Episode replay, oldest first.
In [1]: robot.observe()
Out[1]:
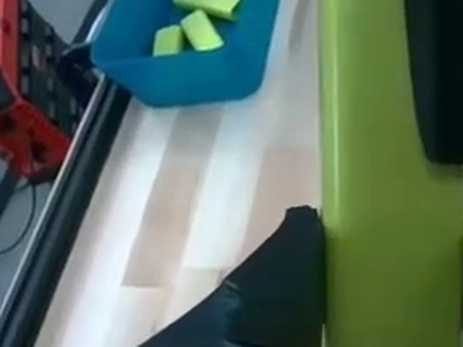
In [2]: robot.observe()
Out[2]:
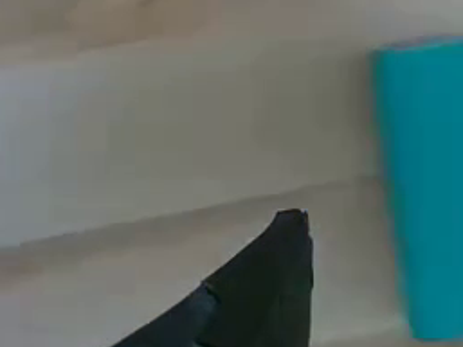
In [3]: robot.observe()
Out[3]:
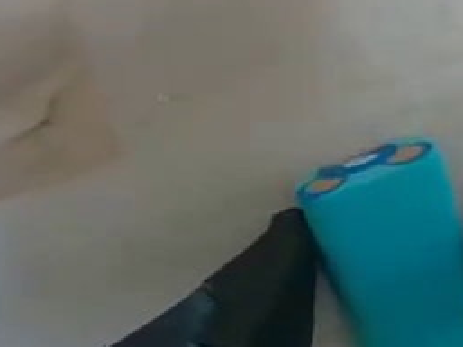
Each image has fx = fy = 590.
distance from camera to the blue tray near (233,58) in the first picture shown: 44.0 centimeters
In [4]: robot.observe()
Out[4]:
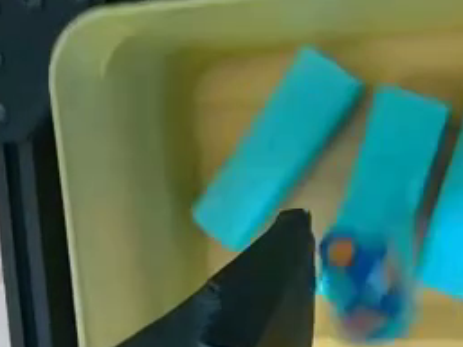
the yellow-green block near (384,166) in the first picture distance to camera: 9.2 centimeters
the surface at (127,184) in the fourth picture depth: 19.7 centimeters
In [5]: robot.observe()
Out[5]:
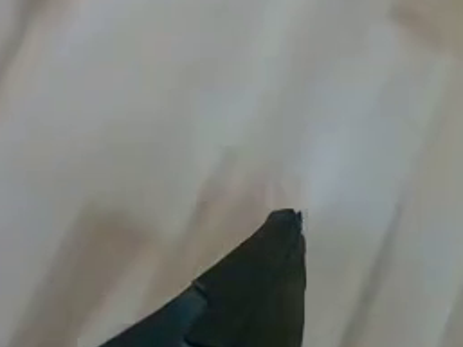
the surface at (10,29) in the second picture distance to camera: 14.7 centimeters
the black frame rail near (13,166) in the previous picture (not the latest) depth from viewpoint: 24.3 centimeters
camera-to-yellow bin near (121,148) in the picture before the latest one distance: 19.5 centimeters
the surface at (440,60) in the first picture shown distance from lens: 8.0 centimeters
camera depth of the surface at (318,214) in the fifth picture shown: 27.4 centimeters
